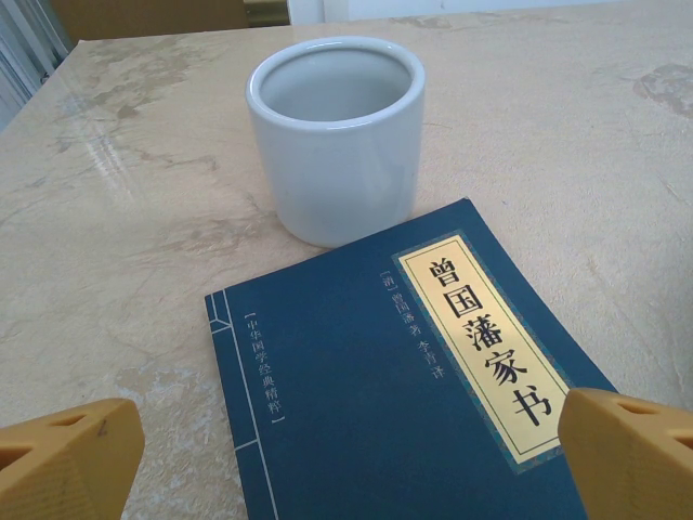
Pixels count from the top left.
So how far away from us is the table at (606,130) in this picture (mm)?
~250mm
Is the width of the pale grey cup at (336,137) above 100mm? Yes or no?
no
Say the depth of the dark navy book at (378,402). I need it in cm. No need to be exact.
~15cm
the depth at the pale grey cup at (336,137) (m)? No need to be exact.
~0.16m
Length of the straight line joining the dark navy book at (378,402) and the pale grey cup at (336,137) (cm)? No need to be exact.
~10cm
